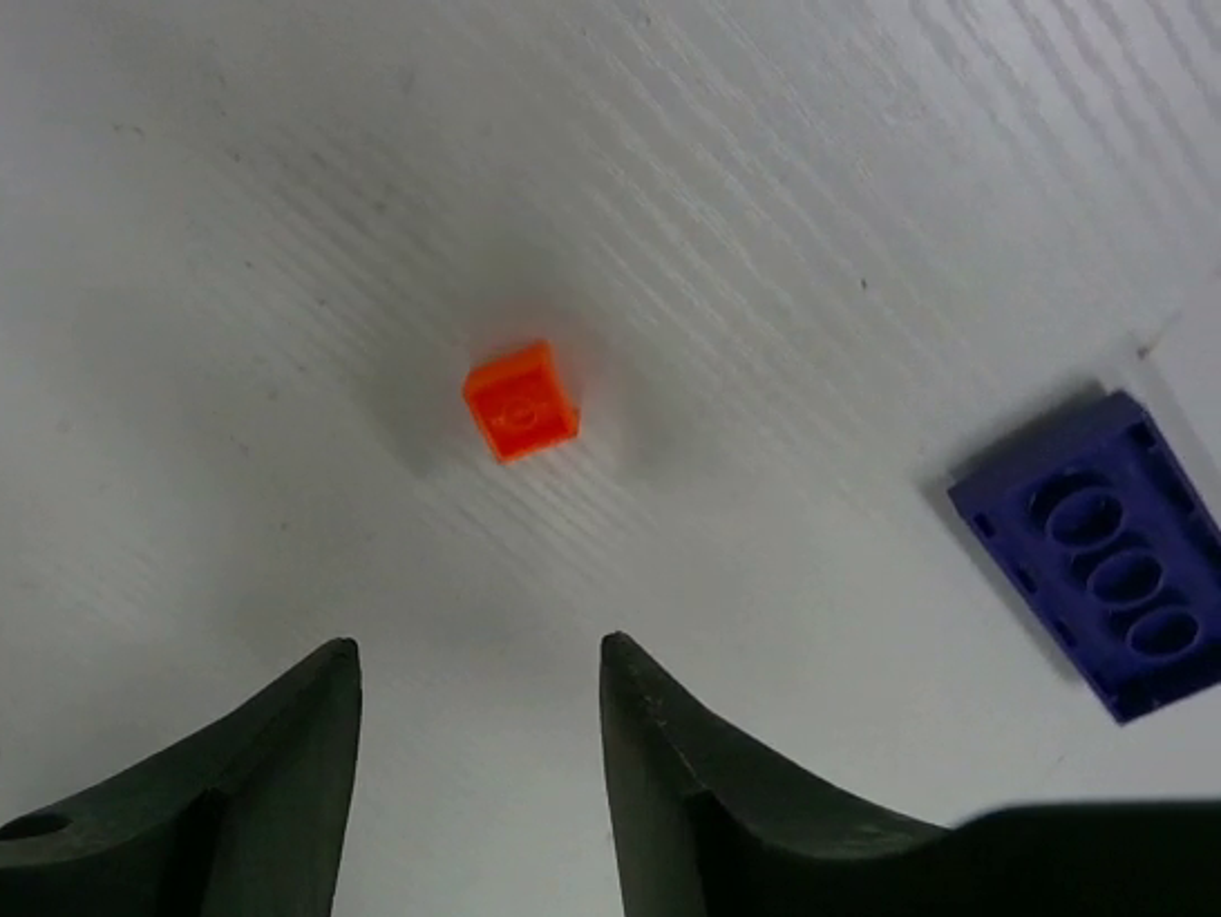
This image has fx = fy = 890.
How much distance separates the camera from the tiny orange lego @ <522, 401>? No need to be exact.
Around 6 inches.
What's the spatial distance between the purple-blue lego @ <1117, 555> and the tiny orange lego @ <522, 401>? No need to be exact.
Around 4 inches.
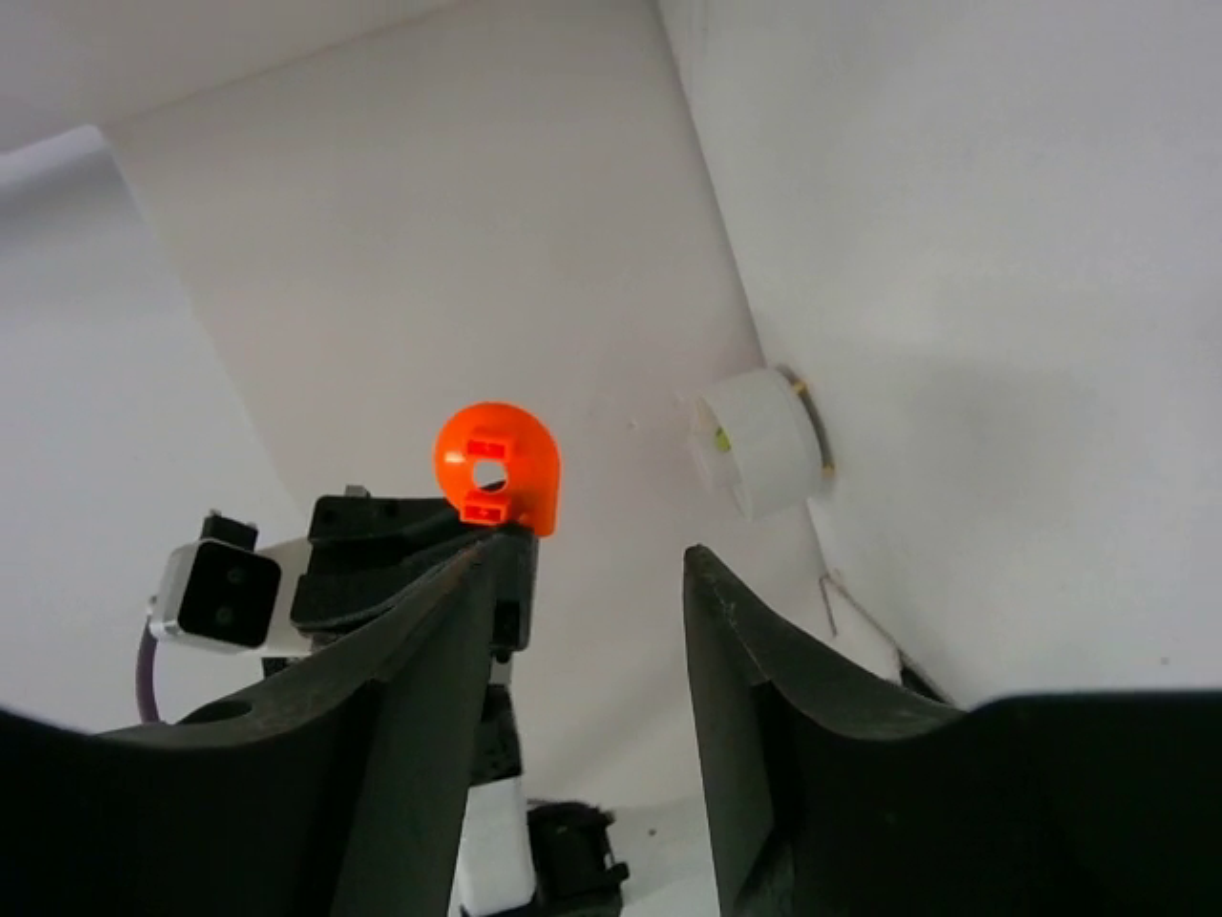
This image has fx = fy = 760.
How much distance separates the camera from the white cup @ <762, 440>? No need to be exact.
Around 28 inches.
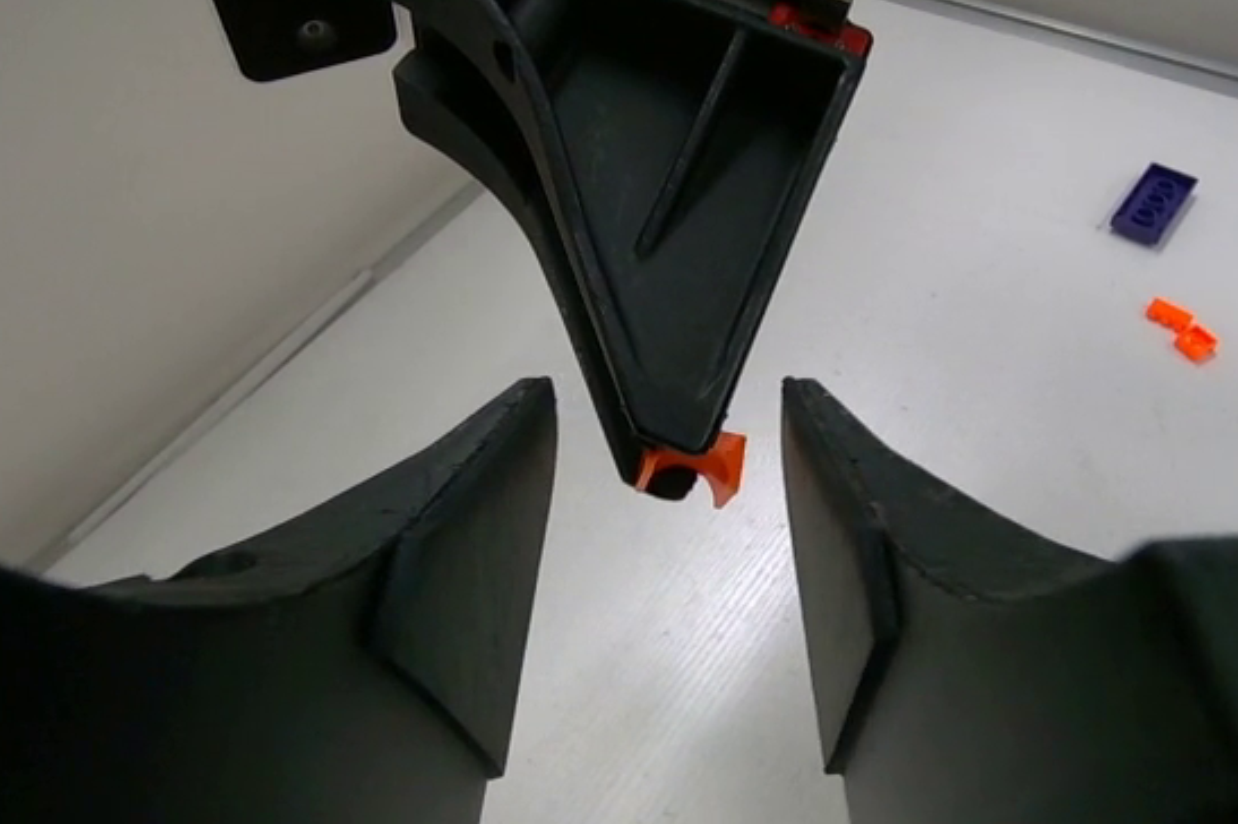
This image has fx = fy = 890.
How much distance separates the camera from the purple lego @ <1155, 204>? No need to be exact.
Around 22 inches.
